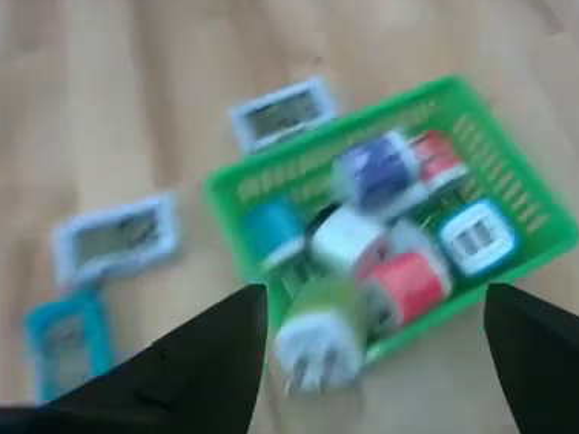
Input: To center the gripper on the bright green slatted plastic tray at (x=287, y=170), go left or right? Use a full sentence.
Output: In this image, the bright green slatted plastic tray sits on the gripper's left.
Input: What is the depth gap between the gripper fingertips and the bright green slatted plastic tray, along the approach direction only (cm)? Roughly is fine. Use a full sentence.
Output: For the fingertips to be even with the bright green slatted plastic tray, the arm must advance 15 cm.
